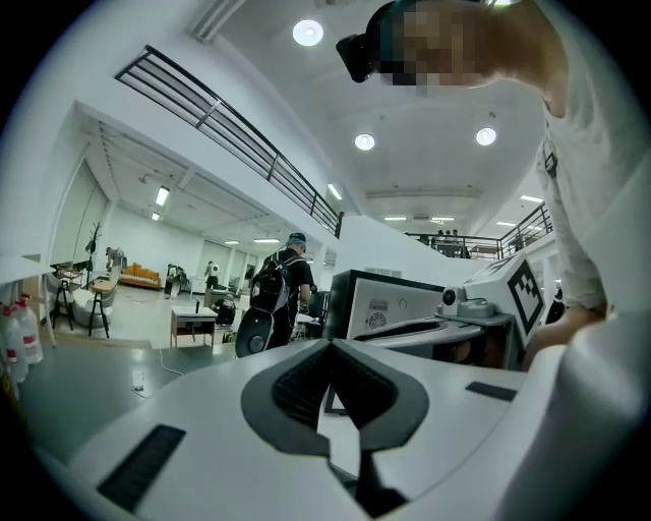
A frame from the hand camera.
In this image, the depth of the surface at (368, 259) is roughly 4.25 m.
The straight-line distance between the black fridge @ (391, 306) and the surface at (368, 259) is 3.71 m.
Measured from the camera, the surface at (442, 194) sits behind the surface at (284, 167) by 1.59 m.
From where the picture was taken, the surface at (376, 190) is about 5.32 m away.
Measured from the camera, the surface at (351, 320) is 0.42 m away.
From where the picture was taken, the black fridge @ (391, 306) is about 0.65 m away.
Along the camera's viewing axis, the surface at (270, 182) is 2.49 m out.
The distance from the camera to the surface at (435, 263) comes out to 3.69 m.
